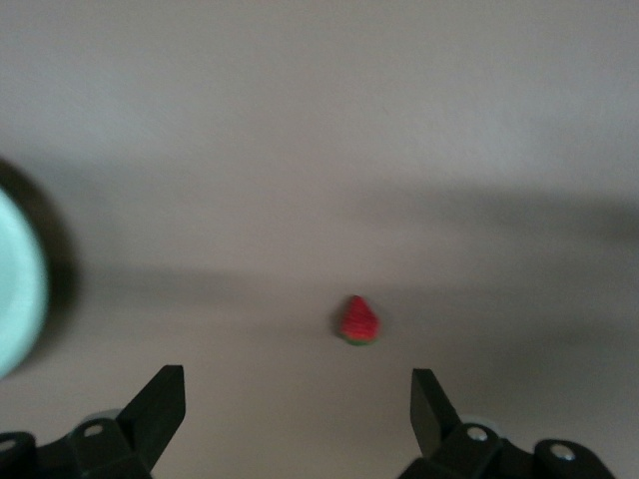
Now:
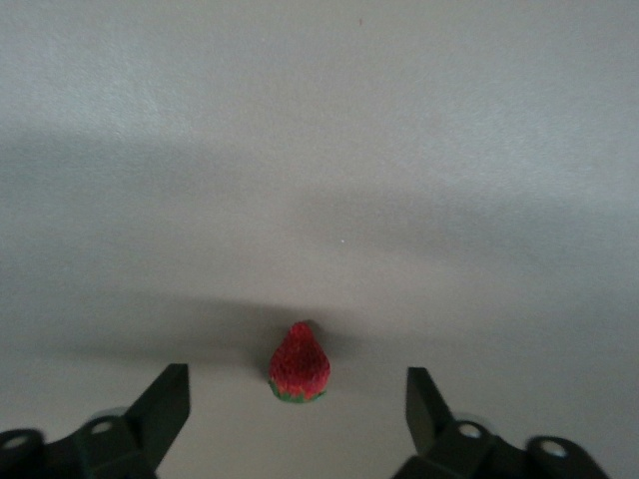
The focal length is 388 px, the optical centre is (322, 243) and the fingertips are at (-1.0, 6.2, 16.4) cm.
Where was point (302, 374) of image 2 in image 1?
[362, 326]
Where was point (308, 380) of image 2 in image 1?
[366, 330]
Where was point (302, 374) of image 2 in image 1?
[362, 326]
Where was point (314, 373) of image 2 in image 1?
[369, 325]
